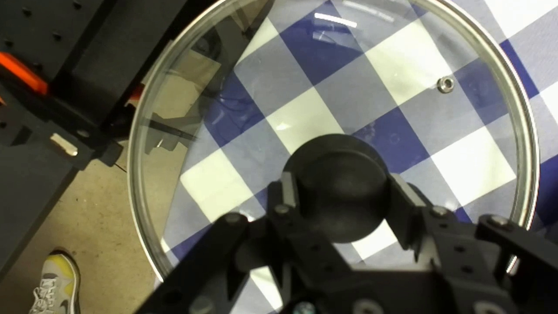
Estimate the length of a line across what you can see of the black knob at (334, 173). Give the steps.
Physical span ≈ 5.6 cm
Endpoints: (316, 137), (366, 236)
Span in pixels = sqrt((366 - 316)^2 + (236 - 137)^2) = 111 px
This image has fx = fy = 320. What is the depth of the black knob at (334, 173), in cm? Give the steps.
Depth = focal length * physical span / span in pixels = 320 * 5.6 / 111 = 16.1 cm
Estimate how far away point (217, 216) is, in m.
0.253
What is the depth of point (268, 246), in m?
0.116
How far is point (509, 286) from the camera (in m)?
0.118
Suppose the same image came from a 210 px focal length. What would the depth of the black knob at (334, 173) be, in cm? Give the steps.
Depth = focal length * physical span / span in pixels = 210 * 5.6 / 111 = 10.6 cm
